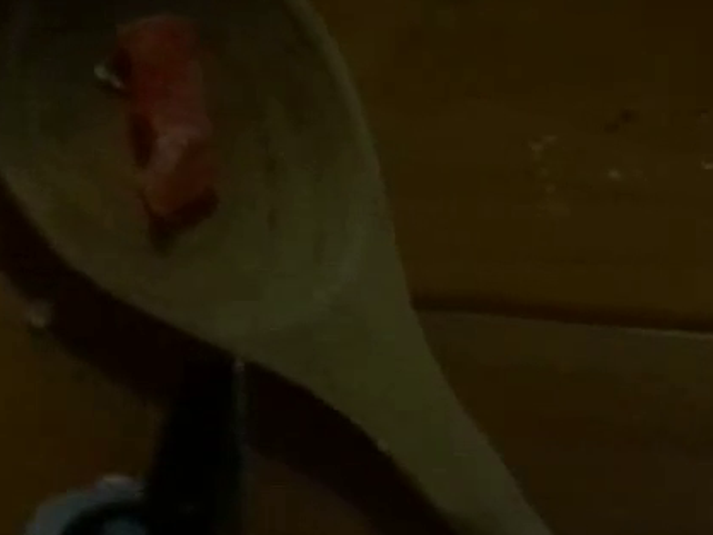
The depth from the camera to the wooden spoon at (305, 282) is 206 mm.
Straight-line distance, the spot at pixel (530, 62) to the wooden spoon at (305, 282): 57 mm.
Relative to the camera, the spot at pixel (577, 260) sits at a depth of 226 mm.
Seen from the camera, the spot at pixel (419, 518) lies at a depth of 223 mm.
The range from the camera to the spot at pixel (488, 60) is 219 mm.
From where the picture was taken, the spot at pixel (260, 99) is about 204 mm away.
